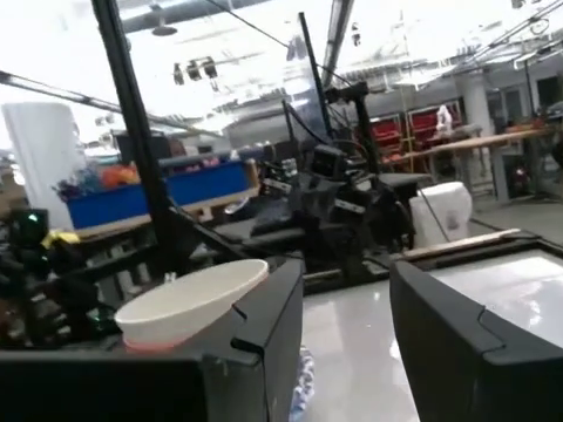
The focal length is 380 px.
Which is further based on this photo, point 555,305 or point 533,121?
point 533,121

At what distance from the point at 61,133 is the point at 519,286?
110.25 inches

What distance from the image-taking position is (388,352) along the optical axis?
458mm

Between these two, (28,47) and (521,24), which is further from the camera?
(521,24)

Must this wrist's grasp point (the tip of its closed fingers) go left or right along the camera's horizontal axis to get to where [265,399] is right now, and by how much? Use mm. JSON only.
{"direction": "left", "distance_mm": 20}

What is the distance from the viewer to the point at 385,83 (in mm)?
3904

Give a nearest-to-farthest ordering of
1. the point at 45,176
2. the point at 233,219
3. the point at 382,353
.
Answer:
the point at 382,353, the point at 233,219, the point at 45,176

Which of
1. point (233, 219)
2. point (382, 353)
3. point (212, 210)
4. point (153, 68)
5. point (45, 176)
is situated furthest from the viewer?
point (153, 68)

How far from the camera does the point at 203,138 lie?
3.512 m

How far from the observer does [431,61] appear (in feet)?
12.681

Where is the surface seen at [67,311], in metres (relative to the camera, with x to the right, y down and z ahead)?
(-0.400, 0.189, 0.732)

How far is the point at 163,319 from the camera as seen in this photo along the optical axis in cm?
30.1

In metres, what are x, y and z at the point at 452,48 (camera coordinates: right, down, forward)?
(1.765, -1.676, 3.786)

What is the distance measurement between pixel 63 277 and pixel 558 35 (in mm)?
4693

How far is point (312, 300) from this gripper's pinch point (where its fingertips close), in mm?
591

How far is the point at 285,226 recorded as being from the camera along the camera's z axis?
1.107 m

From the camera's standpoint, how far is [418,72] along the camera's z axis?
3887 millimetres

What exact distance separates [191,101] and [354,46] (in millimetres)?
1730

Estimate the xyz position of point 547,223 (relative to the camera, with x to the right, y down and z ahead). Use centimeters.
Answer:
(221.8, 10.3, 299.9)

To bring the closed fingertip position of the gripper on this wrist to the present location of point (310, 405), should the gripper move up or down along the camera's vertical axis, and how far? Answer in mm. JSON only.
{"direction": "down", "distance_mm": 189}

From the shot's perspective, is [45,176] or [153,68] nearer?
[45,176]

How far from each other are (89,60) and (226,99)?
1117 millimetres

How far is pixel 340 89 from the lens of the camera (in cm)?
137.4

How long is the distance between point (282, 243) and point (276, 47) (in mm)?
2953

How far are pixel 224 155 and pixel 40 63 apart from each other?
1869 mm

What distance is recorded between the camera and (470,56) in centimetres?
386.9

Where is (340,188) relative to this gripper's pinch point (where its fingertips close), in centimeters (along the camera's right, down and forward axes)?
(8.0, -5.6, 50.5)
